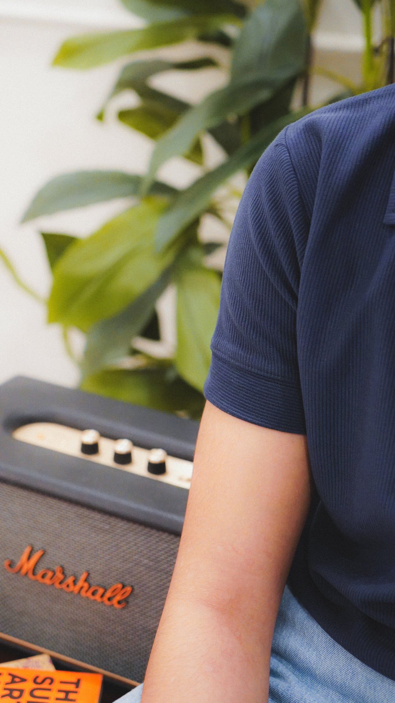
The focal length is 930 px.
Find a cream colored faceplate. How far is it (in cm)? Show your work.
Position in the image: (105, 452)
Edges: (15, 429), (191, 477)
Apparent size = sqrt((191 - 15)**2 + (477 - 429)**2) = 182 px
True size ~ 16.7 cm
Depth = focal length * true size / apparent size = 930 * 16.7 / 182 = 85.3 cm
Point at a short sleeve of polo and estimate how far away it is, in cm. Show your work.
Position in the image: (261, 301)
Edges: (254, 424), (280, 135)
Apparent size = sqrt((280 - 254)**2 + (424 - 135)**2) = 290 px
True size ~ 20.6 cm
Depth = focal length * true size / apparent size = 930 * 20.6 / 290 = 66.1 cm
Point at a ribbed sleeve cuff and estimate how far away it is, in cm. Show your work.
Position in the image: (254, 397)
Edges: (207, 375), (304, 420)
Apparent size = sqrt((304 - 207)**2 + (420 - 375)**2) = 107 px
True size ~ 7.7 cm
Depth = focal length * true size / apparent size = 930 * 7.7 / 107 = 66.9 cm
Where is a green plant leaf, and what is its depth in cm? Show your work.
Position in the image: (134, 40)
Edges: (54, 58), (235, 17)
Apparent size = sqrt((235 - 54)**2 + (58 - 17)**2) = 186 px
True size ~ 21.7 cm
Depth = focal length * true size / apparent size = 930 * 21.7 / 186 = 108.5 cm
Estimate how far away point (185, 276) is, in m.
1.107
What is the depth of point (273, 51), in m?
1.065
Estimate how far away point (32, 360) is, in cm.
161.4
